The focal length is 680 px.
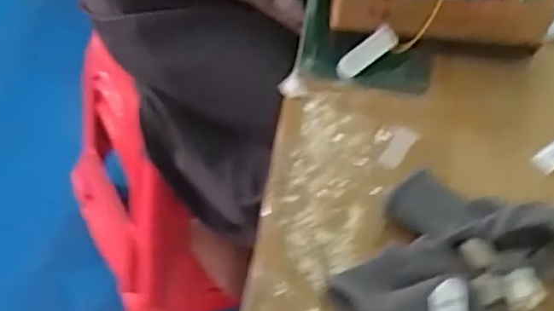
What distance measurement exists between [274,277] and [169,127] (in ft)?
1.42

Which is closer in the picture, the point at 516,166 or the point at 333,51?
the point at 516,166

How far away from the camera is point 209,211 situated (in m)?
0.93

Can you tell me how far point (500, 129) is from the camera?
63.1cm

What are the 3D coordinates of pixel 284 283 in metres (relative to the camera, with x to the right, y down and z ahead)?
(0.006, 0.094, 0.497)

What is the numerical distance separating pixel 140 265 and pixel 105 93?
0.952 ft

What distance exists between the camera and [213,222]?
0.95 m

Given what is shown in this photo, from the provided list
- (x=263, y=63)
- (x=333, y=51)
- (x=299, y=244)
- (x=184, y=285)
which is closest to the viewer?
(x=299, y=244)

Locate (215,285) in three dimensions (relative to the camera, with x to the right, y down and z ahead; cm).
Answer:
(-10.2, 21.5, 112.4)

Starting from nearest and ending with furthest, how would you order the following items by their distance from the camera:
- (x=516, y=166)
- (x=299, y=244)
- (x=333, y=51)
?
1. (x=299, y=244)
2. (x=516, y=166)
3. (x=333, y=51)

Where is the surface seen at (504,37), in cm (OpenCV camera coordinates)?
(21.8, -11.3, 66.6)

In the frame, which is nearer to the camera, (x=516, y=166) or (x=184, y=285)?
(x=516, y=166)

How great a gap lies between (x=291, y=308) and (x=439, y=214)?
0.14 m

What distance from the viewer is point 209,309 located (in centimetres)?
114.8

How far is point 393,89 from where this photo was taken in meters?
0.67

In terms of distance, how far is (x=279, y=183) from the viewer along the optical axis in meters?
0.56

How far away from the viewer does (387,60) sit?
0.70m

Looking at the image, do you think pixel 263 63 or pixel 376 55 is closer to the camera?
pixel 376 55

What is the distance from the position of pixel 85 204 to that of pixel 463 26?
85.0 cm

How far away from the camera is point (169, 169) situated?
3.062 feet

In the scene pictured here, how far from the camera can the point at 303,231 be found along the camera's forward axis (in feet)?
1.72

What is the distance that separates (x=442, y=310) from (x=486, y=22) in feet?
1.05
